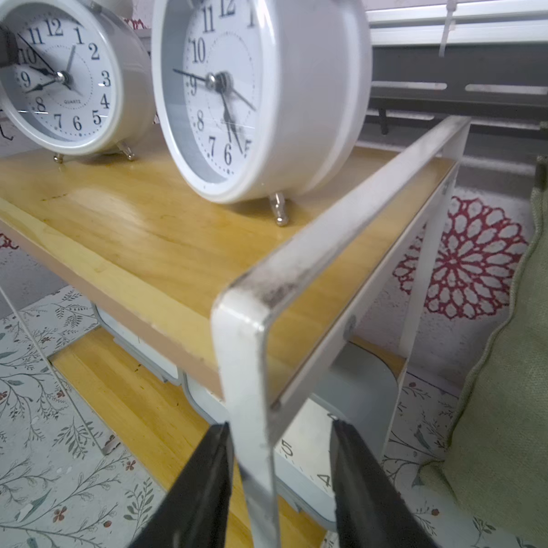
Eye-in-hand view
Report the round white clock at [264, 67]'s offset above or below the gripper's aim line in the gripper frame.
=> 9.7 cm up
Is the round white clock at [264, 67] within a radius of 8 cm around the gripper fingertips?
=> no
